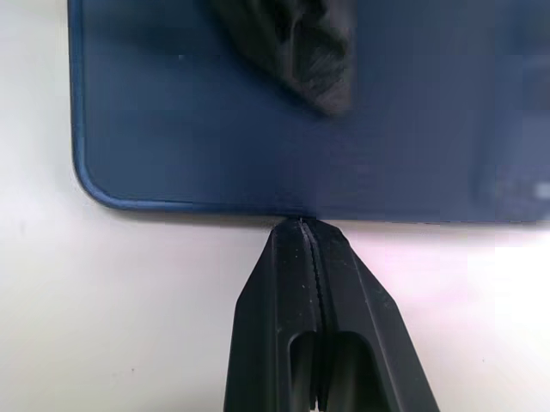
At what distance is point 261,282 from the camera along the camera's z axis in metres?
0.067

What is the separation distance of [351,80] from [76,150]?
0.072 meters

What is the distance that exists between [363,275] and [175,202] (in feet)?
0.161

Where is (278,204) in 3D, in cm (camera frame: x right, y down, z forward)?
(0.2, 0.0, 9.2)

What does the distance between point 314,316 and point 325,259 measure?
0.049 ft

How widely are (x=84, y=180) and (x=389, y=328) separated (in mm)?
76

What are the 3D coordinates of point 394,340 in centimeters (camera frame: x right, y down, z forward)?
(2.1, 2.3, 5.8)

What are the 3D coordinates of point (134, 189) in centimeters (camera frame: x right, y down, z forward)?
(-3.4, -0.4, 8.4)

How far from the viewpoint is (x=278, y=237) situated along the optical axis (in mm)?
79

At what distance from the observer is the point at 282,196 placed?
9.2 cm

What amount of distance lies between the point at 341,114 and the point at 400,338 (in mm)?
60

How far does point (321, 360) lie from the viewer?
0.061 metres

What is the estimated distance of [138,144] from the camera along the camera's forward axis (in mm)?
82

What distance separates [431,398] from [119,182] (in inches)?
3.05

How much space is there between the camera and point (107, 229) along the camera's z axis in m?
0.089

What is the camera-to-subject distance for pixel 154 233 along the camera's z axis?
9.2cm

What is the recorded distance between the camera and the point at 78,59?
0.076 m

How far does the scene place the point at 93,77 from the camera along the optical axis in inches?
3.05
